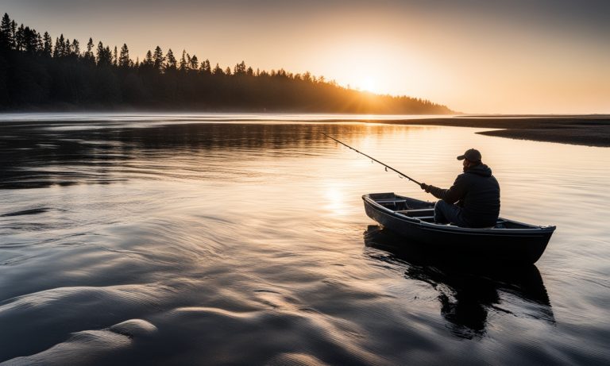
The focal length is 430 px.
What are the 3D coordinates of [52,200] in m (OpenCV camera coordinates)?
(-8.59, 0.59, 14.75)

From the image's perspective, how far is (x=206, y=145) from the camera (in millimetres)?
37438

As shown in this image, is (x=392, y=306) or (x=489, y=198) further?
(x=489, y=198)

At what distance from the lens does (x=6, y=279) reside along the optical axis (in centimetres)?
781

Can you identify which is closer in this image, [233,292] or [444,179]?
[233,292]

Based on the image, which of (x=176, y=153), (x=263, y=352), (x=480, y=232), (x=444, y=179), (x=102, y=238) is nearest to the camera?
(x=263, y=352)

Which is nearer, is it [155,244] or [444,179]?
[155,244]

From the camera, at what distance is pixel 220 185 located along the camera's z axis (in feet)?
60.7

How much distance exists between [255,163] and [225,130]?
35.0 m

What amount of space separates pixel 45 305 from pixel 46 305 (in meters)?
0.01

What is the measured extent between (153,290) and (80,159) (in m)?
21.8

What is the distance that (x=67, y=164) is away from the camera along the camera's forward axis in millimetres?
23812

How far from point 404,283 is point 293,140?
37.1 m

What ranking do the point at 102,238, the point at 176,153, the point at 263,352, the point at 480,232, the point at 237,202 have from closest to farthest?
the point at 263,352, the point at 480,232, the point at 102,238, the point at 237,202, the point at 176,153

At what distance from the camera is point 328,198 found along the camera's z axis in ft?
55.0

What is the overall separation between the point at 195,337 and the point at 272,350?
3.68ft

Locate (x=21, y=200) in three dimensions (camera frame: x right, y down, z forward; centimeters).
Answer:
(-962, 59, 1471)

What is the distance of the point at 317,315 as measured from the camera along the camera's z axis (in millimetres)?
6777

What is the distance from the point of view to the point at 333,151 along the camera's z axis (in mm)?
35969

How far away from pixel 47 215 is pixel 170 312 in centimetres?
814

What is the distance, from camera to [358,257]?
32.1 feet

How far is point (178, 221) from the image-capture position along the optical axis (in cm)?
1241

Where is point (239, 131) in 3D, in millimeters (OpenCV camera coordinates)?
(-8821, -6950, 58469)
